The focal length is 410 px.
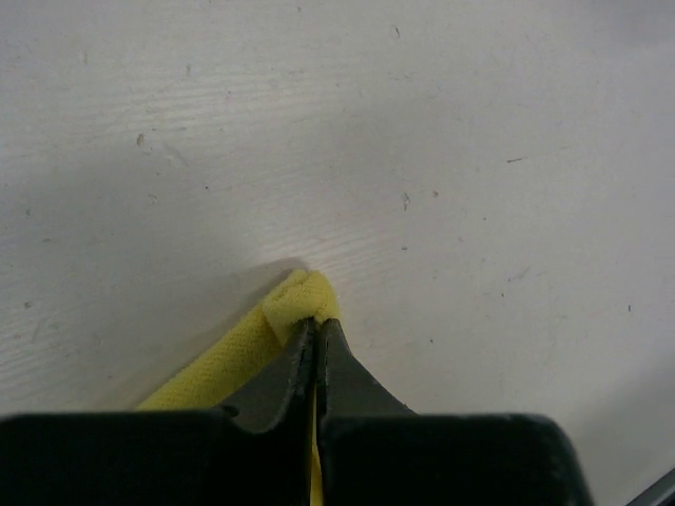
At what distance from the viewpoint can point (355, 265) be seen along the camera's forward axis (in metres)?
0.168

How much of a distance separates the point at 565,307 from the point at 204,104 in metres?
0.211

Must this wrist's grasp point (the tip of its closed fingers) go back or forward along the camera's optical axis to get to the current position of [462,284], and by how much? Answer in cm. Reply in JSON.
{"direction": "forward", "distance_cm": 4.6}

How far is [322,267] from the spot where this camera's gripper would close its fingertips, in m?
0.024

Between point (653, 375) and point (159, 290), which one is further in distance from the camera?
point (653, 375)

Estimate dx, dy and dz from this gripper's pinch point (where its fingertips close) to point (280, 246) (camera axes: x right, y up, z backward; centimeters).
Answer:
(-1.6, 2.8, -0.5)

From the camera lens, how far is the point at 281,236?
153 millimetres

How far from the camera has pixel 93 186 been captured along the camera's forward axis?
0.408ft

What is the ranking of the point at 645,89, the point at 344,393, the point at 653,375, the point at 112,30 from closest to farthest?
the point at 344,393 → the point at 112,30 → the point at 645,89 → the point at 653,375

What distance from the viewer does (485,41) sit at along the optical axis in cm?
17.4

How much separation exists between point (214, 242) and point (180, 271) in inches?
0.58

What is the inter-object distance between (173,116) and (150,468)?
12.3cm

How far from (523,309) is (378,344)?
87mm

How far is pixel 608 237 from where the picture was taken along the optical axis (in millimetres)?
234

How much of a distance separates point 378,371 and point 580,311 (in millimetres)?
134

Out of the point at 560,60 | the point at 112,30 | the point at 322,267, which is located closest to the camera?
the point at 112,30

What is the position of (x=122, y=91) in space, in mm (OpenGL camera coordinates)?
(-67, 50, -123)

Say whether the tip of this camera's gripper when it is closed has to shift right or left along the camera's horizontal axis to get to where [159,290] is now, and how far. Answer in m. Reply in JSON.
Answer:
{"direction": "left", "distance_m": 0.054}

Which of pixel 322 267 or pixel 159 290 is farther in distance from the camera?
pixel 322 267

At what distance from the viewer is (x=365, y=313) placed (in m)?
0.174

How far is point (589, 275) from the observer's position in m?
0.233

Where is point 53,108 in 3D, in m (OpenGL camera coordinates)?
(-0.084, 0.043, -0.117)

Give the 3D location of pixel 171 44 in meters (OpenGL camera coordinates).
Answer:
(-0.054, 0.066, -0.126)

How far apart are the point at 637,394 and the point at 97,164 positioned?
342mm

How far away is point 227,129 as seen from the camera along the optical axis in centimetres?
13.8

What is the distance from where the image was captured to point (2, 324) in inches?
4.78

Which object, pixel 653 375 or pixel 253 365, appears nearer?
pixel 253 365
